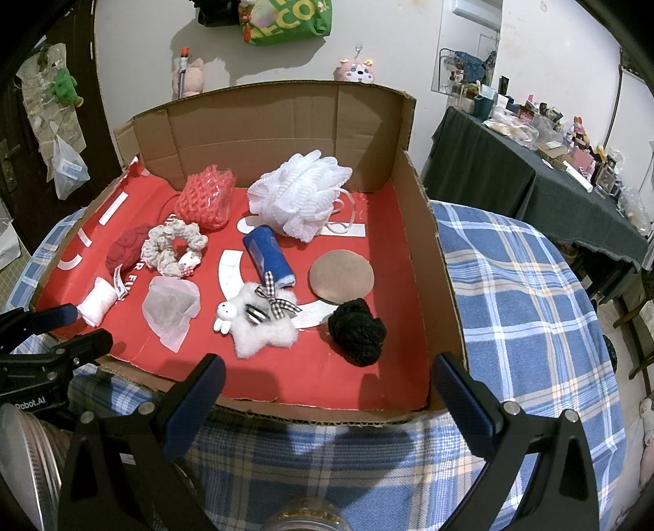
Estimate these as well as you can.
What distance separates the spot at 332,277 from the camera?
Approximately 20.4 cm.

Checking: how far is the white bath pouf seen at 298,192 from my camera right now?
It's roughly 20.3 cm from the lens.

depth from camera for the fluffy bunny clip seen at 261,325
Its depth is about 16.9 cm.

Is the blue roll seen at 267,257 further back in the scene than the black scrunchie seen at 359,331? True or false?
true

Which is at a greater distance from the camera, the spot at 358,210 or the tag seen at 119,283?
The spot at 358,210 is further away.

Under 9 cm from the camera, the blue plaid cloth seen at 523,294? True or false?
false

